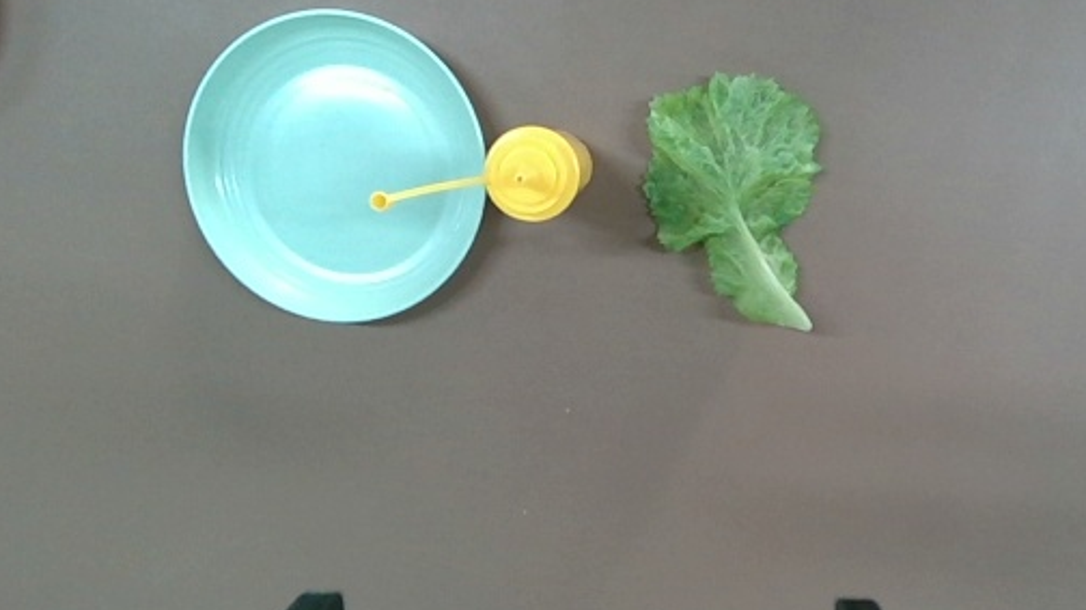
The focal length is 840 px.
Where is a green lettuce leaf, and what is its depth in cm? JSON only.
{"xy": [729, 171], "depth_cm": 53.3}
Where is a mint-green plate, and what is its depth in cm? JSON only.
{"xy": [328, 106], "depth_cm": 54.6}
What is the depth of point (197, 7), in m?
0.544
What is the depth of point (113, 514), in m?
0.611
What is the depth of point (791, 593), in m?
0.605
